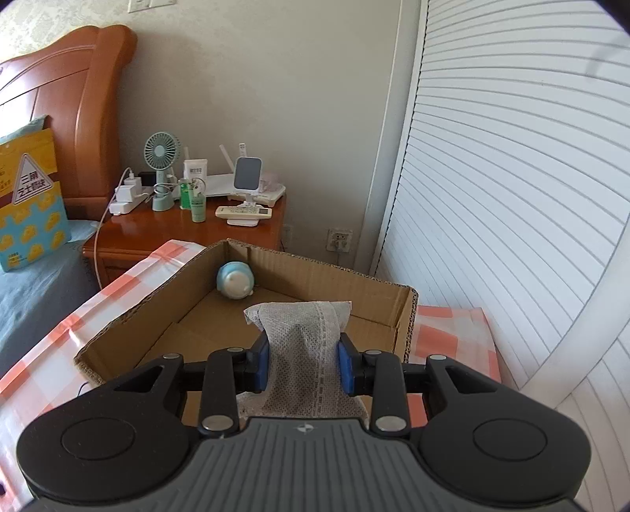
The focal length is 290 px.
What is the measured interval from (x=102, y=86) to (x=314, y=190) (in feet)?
2.467

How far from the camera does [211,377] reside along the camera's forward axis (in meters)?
0.077

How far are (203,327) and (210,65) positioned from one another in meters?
0.784

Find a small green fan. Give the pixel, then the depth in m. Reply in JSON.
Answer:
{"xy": [162, 154], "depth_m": 0.663}

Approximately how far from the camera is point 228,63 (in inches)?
27.11

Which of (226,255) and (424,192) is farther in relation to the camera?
(424,192)

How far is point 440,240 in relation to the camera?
57.6 cm

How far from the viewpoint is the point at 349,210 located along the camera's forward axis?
0.976 m

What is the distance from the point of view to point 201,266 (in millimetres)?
345

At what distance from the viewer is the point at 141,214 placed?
0.699m

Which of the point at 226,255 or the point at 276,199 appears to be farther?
the point at 276,199

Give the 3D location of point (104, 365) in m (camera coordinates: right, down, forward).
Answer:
(-0.187, 0.089, 0.217)

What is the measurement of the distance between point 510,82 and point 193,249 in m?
0.602

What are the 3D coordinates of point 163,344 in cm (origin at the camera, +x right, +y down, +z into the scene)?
(-15.5, 8.1, 28.9)

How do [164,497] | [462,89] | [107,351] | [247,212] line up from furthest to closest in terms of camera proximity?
[247,212]
[462,89]
[107,351]
[164,497]

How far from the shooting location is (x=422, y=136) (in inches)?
26.23

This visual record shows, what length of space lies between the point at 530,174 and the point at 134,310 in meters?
0.509

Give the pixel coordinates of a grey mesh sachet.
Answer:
(301, 339)

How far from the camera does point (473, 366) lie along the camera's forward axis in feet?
1.027

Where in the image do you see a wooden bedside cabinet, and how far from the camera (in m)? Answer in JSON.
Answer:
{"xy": [130, 236], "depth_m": 0.606}
